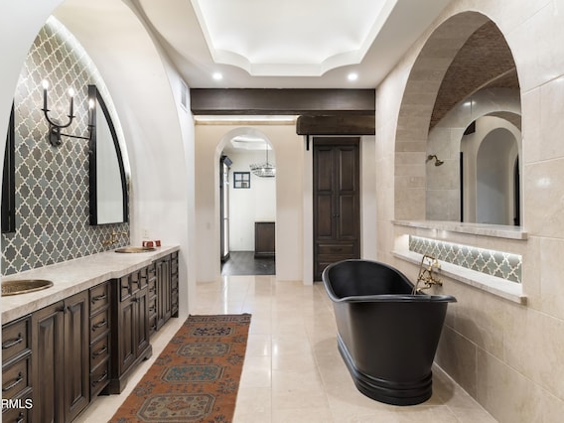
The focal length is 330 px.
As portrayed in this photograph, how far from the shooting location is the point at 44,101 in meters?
2.40

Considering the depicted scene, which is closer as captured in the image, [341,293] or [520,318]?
[520,318]

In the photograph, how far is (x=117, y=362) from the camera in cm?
243

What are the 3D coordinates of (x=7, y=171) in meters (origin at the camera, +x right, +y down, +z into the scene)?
(-1.69, -0.25, 2.04)

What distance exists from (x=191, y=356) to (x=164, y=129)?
2493mm

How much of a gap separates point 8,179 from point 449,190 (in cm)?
498

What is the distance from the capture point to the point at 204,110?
440 centimetres

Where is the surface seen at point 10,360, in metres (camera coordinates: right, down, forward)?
(-1.20, 0.66, 1.46)

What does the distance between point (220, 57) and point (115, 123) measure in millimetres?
1390

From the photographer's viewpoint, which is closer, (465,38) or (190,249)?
(465,38)

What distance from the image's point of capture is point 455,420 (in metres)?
2.12

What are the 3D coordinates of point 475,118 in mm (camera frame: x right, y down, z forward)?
(2786, -1340, 4818)

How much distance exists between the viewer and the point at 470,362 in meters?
2.37

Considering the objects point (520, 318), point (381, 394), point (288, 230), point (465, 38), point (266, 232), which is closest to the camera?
point (520, 318)

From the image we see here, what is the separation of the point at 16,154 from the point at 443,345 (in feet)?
11.4

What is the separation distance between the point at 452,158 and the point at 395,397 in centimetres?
369

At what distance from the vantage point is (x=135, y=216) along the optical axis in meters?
4.08

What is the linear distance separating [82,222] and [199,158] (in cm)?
326

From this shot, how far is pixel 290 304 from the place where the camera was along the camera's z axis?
4.74 meters

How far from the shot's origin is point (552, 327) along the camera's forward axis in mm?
1669

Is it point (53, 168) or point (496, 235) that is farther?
point (53, 168)

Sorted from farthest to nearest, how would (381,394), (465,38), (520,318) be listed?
1. (465,38)
2. (381,394)
3. (520,318)

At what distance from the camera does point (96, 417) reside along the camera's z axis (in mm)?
2155
